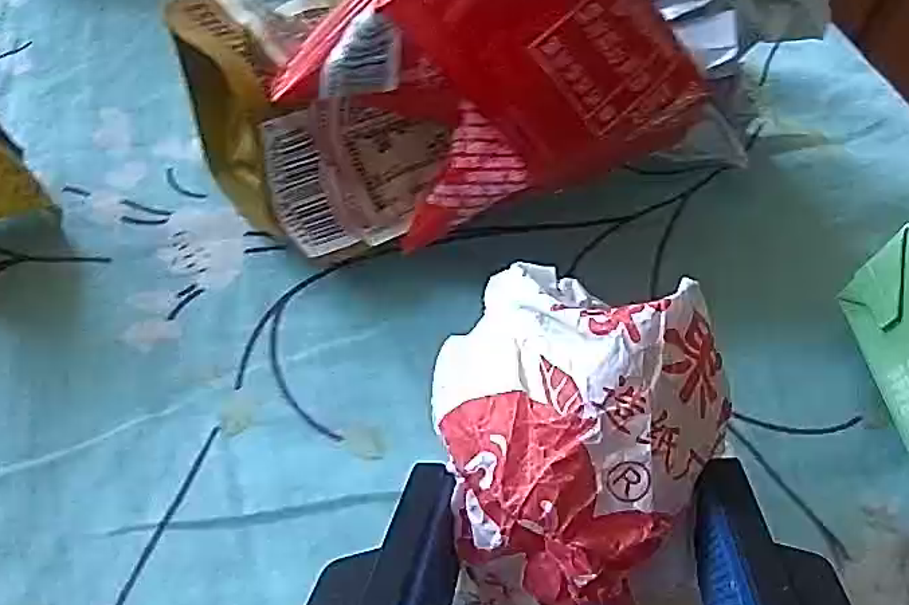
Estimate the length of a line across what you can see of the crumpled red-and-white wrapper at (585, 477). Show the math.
True span ≈ 3.3 cm
Edges: (448, 464), (695, 489)
Apparent span = √((695 - 448)² + (489 - 464)²) = 248 px
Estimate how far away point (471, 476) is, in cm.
10.6
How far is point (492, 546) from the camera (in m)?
0.103
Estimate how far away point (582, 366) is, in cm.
10.4
